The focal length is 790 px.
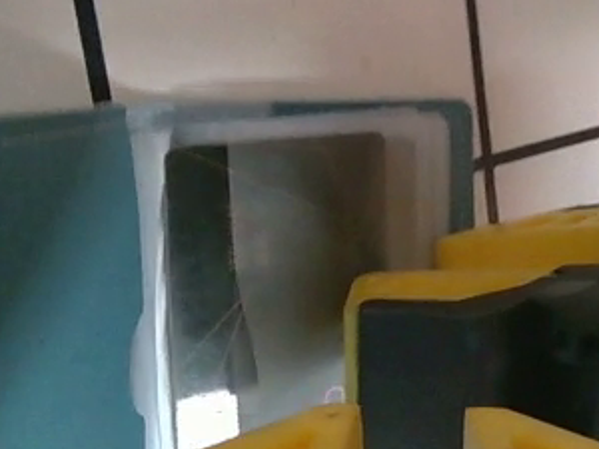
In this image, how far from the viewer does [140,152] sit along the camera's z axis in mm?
164

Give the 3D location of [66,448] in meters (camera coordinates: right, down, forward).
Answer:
(-0.045, 0.044, 0.166)

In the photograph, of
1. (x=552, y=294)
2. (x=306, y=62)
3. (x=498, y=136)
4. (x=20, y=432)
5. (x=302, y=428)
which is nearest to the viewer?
(x=302, y=428)

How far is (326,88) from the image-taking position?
192mm

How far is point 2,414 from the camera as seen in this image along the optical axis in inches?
6.33

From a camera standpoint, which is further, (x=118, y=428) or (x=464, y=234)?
(x=464, y=234)

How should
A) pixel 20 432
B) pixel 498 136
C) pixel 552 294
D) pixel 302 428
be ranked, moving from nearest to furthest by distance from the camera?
pixel 302 428 → pixel 552 294 → pixel 20 432 → pixel 498 136

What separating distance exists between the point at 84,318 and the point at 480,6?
12.7cm

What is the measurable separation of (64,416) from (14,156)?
0.170ft

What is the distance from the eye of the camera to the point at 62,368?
0.162 metres

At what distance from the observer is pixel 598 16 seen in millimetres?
228

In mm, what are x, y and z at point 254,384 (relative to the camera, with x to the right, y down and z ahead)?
(-9, 35, 184)

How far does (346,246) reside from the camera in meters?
0.190

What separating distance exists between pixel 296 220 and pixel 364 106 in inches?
1.37

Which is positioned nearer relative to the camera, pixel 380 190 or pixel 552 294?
pixel 552 294

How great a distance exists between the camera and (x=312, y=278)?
18.7cm

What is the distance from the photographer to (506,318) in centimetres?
12.2

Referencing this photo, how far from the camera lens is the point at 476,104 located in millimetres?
213

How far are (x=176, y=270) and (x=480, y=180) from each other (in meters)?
0.092

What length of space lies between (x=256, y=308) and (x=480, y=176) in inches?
3.02

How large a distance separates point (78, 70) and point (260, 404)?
8.3 cm

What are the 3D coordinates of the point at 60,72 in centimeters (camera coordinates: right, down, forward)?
(-4.8, -3.1, 16.6)
